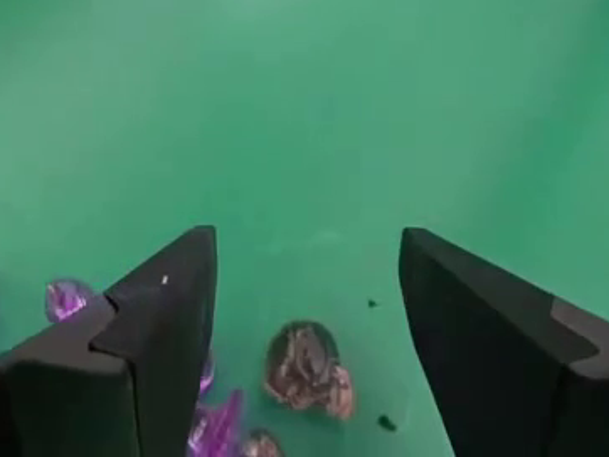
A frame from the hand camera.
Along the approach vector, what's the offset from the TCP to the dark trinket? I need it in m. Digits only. 0.016
